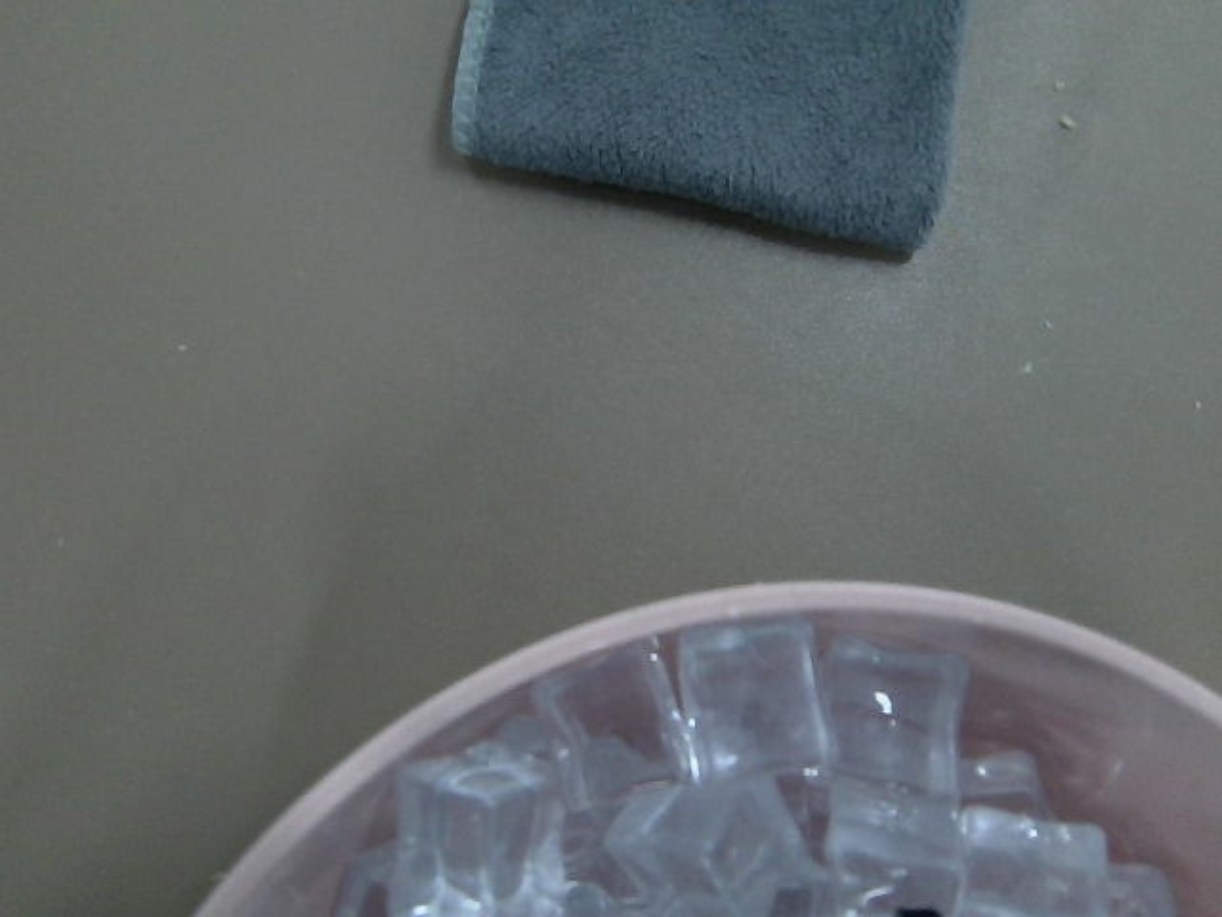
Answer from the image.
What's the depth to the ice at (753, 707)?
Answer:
The camera's distance to the ice at (753, 707) comes out to 17.1 centimeters.
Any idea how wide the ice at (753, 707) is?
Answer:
To fit around the ice at (753, 707), the fingers should spread 2.7 centimeters.
